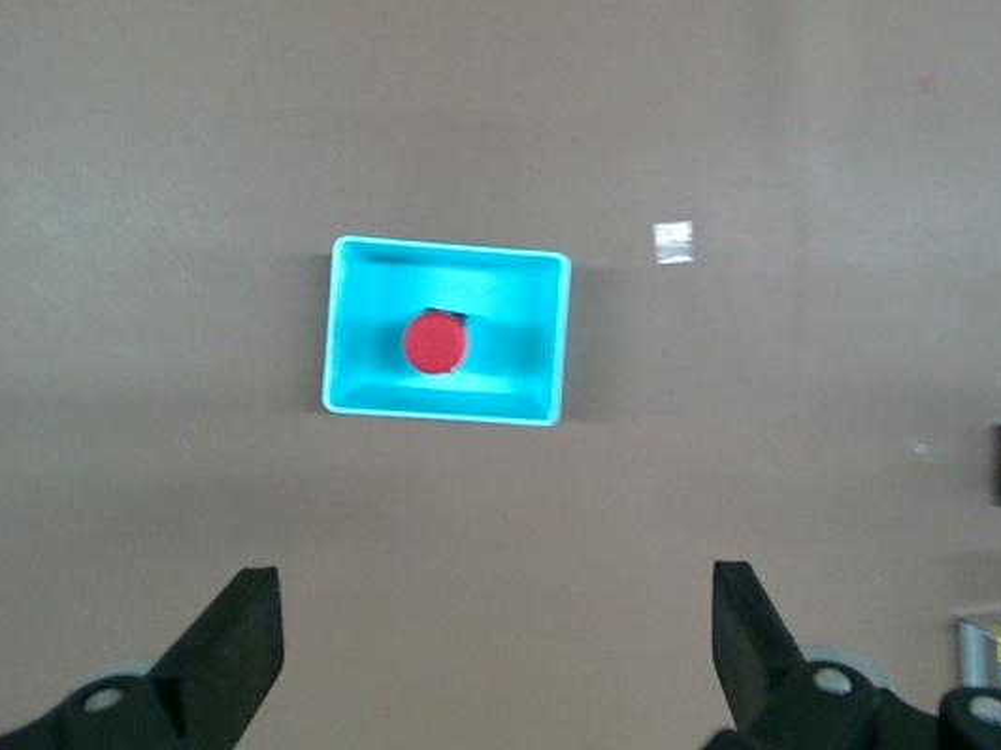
For a 5 cm opening, is the red button seen at x=434, y=343 narrow enough? Return a boolean.
true
What's the camera's distance to the red button seen at x=434, y=343, in centimeters? Tell me briefly.
Estimated at 45 cm.
